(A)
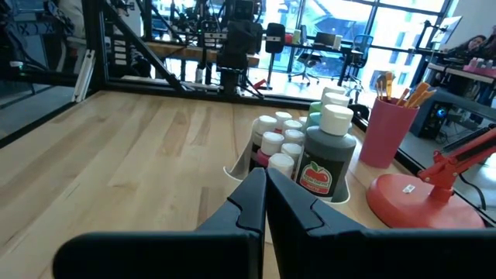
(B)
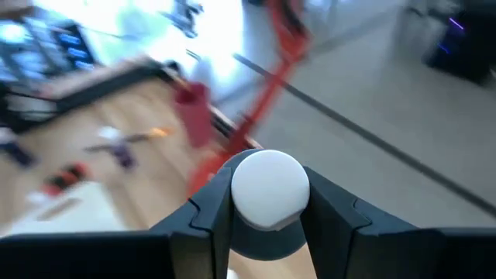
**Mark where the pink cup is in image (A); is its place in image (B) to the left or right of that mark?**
left

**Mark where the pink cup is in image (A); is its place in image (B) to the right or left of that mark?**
left

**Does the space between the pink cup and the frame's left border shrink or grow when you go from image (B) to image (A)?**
grow

